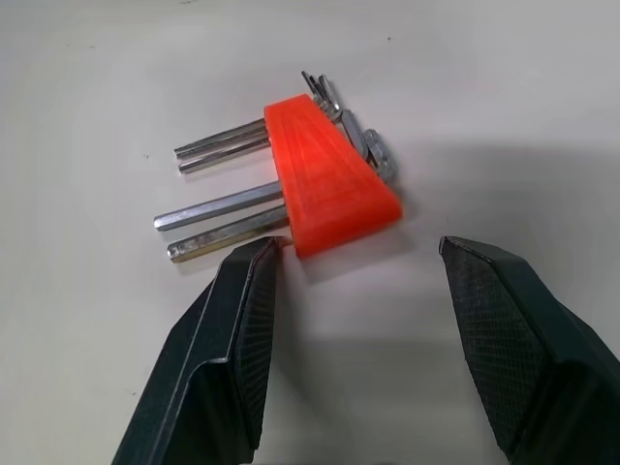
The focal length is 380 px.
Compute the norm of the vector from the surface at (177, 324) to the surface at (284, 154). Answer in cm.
about 5.5 centimeters
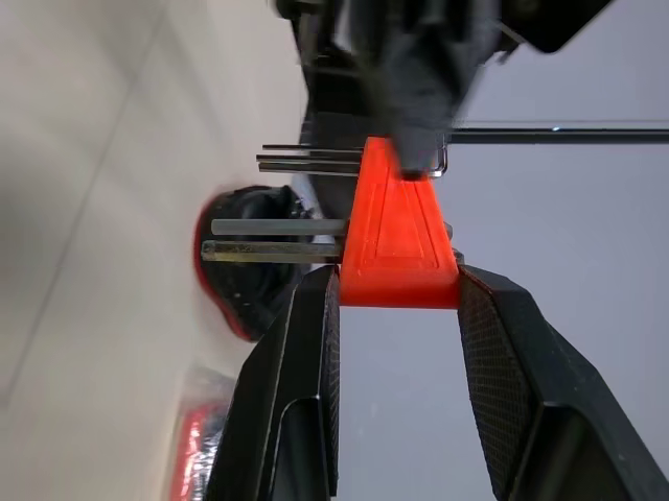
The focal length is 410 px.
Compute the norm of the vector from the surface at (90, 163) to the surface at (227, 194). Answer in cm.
about 16.3 centimeters
